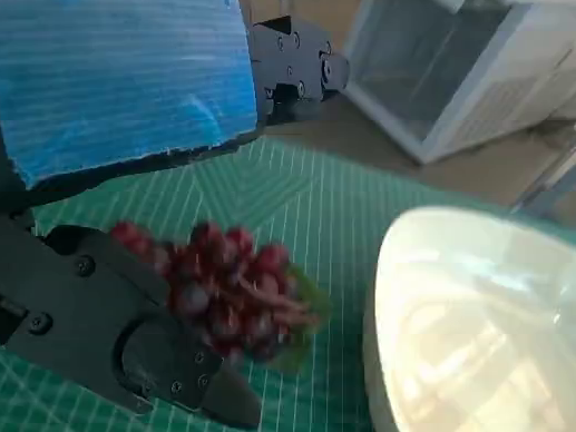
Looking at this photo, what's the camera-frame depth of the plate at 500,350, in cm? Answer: approximately 32.6 cm
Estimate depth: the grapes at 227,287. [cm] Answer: approximately 21.3 cm
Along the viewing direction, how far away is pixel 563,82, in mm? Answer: approximately 2026 mm
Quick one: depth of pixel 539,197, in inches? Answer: approximately 40.7 in
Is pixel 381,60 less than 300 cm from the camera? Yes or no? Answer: yes
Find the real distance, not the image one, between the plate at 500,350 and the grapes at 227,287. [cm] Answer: approximately 22.7 cm
